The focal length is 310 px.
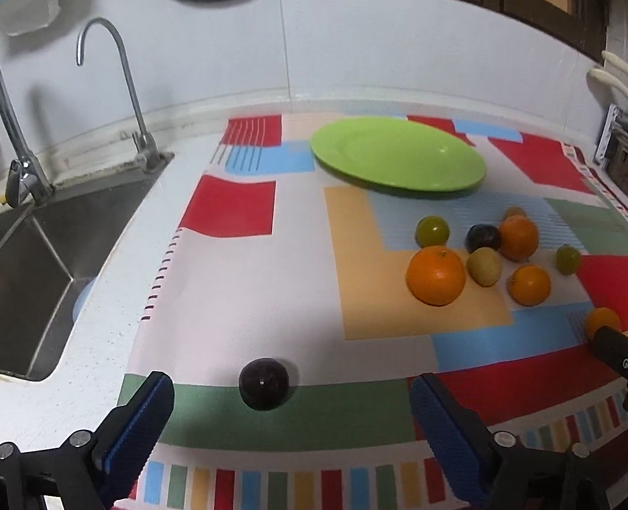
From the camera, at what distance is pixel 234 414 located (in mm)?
146

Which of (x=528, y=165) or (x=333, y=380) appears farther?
(x=528, y=165)

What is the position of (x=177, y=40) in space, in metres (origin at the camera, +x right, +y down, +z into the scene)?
(-0.205, -0.352, 0.370)

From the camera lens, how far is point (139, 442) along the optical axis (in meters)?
0.068

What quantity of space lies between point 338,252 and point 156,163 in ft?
1.141

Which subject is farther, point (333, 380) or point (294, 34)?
point (294, 34)

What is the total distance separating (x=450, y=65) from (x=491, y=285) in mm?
421

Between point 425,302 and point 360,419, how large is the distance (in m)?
0.090

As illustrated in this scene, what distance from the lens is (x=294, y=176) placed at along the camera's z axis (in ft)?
1.097

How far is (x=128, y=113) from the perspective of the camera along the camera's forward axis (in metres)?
0.439

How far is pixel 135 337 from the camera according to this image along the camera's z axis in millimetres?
171

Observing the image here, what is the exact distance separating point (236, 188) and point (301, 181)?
69mm

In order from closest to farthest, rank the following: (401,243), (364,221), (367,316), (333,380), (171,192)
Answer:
(333,380)
(367,316)
(401,243)
(364,221)
(171,192)

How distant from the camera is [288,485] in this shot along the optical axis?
0.388 feet

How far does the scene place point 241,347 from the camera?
7.00 inches

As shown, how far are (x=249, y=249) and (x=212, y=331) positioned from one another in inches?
3.19

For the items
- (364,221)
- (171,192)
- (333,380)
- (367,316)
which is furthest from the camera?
(171,192)

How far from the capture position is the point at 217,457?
12.7 cm

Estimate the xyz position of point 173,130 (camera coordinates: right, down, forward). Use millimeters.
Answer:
(-236, -223, 463)

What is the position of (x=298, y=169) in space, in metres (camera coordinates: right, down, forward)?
(-0.017, -0.100, 0.349)

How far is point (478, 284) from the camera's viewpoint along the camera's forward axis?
0.688 feet

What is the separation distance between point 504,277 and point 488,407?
0.381 feet
